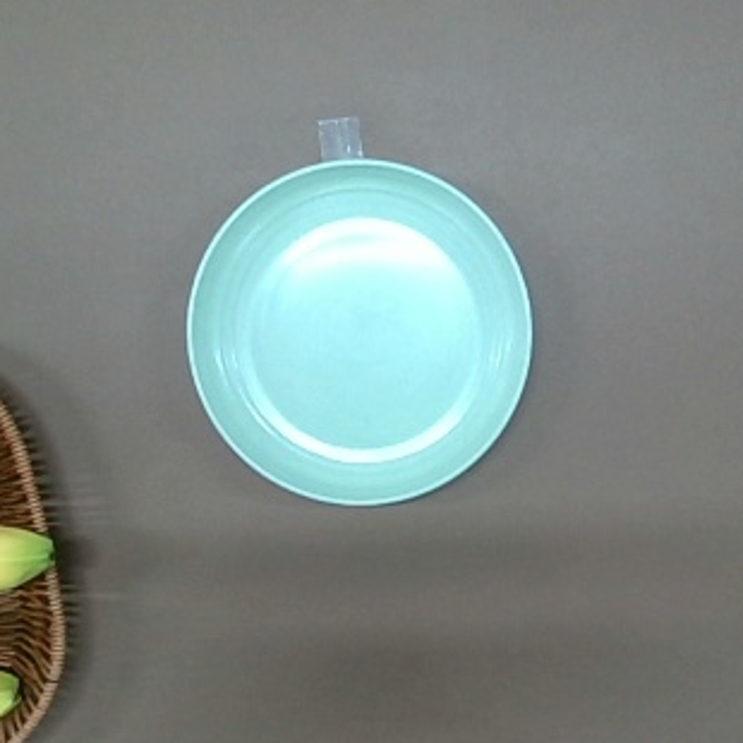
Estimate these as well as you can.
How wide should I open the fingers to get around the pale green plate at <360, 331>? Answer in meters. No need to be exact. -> 0.20
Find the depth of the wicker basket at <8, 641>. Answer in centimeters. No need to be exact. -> 57
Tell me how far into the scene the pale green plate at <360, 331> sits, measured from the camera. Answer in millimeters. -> 551
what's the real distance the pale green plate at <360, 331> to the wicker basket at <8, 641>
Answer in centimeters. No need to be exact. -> 29
